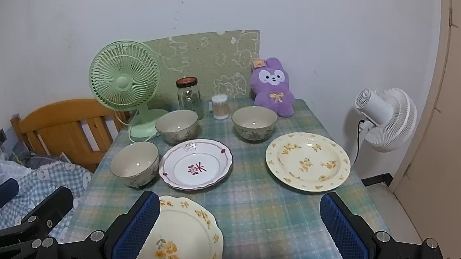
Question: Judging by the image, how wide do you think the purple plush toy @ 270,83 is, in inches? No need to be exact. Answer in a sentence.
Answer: The real-world width of the purple plush toy @ 270,83 is close to 5 in.

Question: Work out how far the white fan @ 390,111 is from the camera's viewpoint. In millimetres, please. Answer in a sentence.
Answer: Relative to the camera, the white fan @ 390,111 sits at a depth of 641 mm.

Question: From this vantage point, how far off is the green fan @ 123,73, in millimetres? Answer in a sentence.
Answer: From the lens, the green fan @ 123,73 is about 451 mm away.

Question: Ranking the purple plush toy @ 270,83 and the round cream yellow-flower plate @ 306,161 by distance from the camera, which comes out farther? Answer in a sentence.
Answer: Of the purple plush toy @ 270,83 and the round cream yellow-flower plate @ 306,161, the more remote from the camera is the purple plush toy.

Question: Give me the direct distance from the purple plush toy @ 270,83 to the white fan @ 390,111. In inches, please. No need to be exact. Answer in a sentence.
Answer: The distance of the purple plush toy @ 270,83 from the white fan @ 390,111 is about 20 in.

